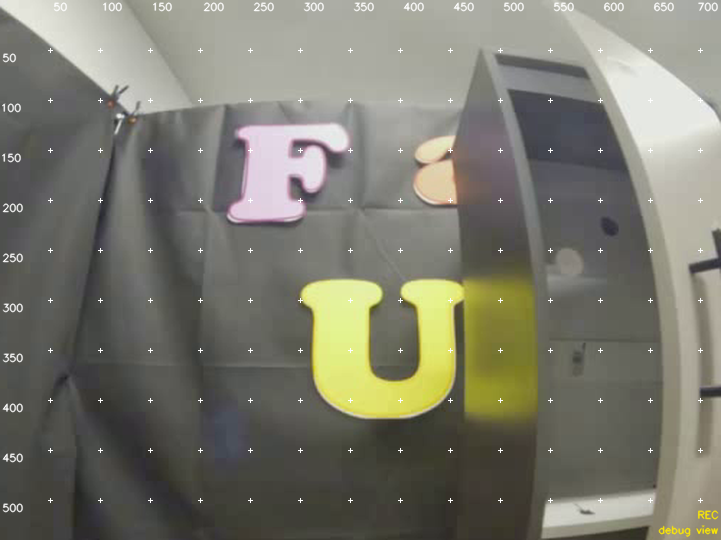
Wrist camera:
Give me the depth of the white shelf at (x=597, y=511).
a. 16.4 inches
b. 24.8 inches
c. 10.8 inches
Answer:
a
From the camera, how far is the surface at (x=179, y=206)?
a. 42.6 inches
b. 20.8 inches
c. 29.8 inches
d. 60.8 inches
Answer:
a
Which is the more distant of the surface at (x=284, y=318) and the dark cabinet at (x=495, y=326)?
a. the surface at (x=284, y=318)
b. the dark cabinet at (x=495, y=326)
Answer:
a
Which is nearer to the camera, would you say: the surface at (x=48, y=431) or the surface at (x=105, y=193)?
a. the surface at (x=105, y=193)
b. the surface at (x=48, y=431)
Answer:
b
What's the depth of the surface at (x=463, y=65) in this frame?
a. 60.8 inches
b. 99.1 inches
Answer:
b
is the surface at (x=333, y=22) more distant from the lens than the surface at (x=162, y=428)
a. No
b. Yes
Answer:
b
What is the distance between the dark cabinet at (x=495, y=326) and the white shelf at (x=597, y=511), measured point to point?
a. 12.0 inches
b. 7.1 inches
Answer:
a
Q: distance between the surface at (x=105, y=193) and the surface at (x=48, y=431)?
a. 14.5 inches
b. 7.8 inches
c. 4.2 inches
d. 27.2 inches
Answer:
d
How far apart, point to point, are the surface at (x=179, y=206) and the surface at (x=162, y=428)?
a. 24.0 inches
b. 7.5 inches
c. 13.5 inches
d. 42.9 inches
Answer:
a
